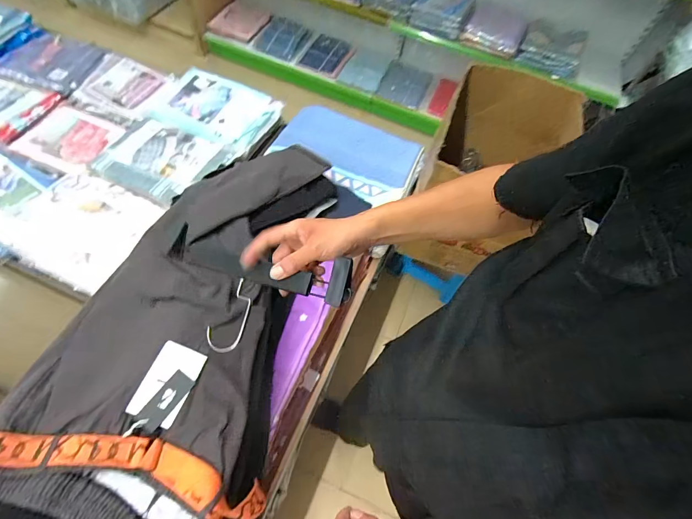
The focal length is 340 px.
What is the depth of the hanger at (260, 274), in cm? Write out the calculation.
Opposite edges: (187, 258), (351, 283)
Real size ≈ 21.4 cm
Size in the image = sqrt((351 - 187)^2 + (283 - 258)^2) = 166 px
Distance = focal length * real size / size in the image = 340 * 21.4 / 166 = 43.8 cm
